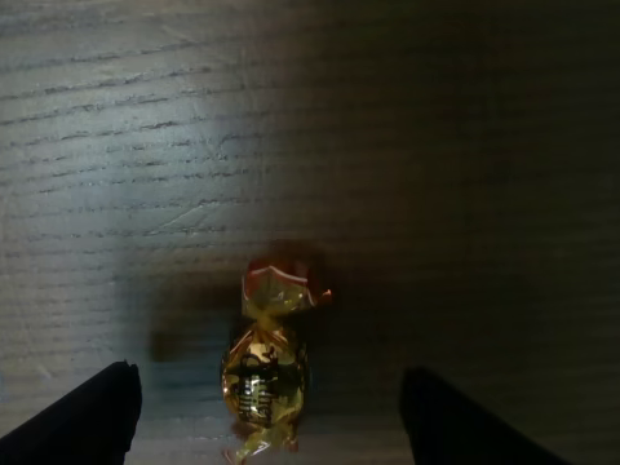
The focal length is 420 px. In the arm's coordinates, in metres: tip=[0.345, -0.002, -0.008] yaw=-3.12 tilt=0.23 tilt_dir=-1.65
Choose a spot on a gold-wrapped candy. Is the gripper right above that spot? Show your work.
Gold-wrapped candy: pixel (268, 364)
Spot straight below the gripper: (276, 366)
Gap right in the picture ≈ -0.002 m
Gap up in the picture ≈ 0.002 m
Picture right, in the arm's axes = (cos(yaw), sin(yaw)) = (cos(-3.12), sin(-3.12)) = (-1.000, -0.022)
Picture up, in the arm's axes = (-sin(yaw), cos(yaw)) = (0.022, -1.000)
Move = gap right · picture right + gap up · picture up = -0.002 · (-1.000, -0.022) + 0.002 · (0.022, -1.000) = (0.002, -0.002) m
Target = tip + move = (0.345, -0.002) + (0.002, -0.002) = (0.347, -0.004) m
Distance to move = √(0.002² + (-0.002)²) = 0.003 m
Lined up (within 0.02 m)? 0.003 < 0.02, so yes
